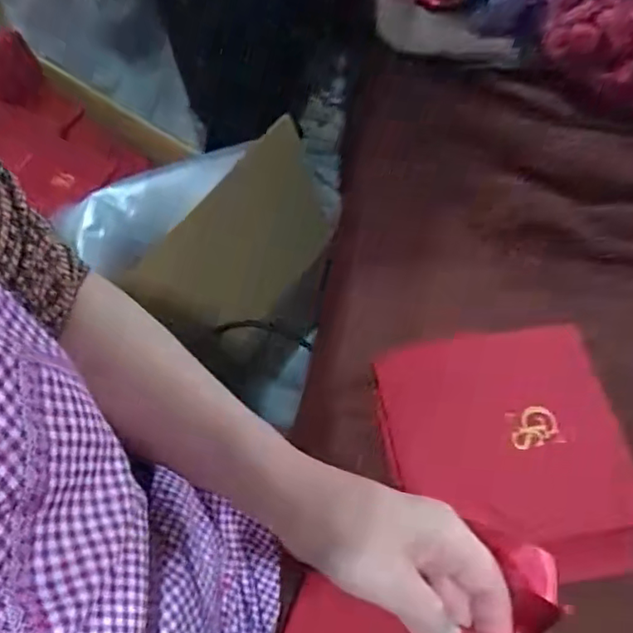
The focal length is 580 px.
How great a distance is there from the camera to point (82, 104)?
3.120ft

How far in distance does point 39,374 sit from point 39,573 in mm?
78

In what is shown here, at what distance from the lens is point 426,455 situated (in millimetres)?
386

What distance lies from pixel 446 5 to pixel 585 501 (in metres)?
0.43

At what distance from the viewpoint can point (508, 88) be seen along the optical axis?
0.56 m

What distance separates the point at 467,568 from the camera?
28.2cm

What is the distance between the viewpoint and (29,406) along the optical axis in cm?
20.4

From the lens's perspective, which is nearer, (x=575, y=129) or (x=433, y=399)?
(x=433, y=399)

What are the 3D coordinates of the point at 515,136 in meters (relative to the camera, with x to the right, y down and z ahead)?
(0.172, -0.154, 0.571)

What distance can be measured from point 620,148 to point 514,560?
0.38 metres

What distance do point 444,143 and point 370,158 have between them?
92mm

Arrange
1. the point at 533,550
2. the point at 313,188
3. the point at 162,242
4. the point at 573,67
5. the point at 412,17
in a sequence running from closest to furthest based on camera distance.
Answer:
1. the point at 533,550
2. the point at 573,67
3. the point at 412,17
4. the point at 313,188
5. the point at 162,242

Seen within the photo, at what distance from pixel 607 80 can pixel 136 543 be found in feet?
1.64

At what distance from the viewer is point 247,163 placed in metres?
0.69

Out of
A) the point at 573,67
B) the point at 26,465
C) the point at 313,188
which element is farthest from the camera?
the point at 313,188

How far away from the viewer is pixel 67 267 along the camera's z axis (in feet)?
1.08

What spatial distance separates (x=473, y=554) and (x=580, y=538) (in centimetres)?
11.4

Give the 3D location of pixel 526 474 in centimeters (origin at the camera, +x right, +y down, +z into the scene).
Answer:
(13.1, 10.3, 37.8)

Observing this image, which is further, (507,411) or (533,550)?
(507,411)

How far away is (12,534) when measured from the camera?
19.0 cm

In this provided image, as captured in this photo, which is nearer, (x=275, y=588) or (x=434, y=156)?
(x=275, y=588)

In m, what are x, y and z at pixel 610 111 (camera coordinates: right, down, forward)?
(0.231, -0.159, 0.532)

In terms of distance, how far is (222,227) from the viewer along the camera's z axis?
0.80m
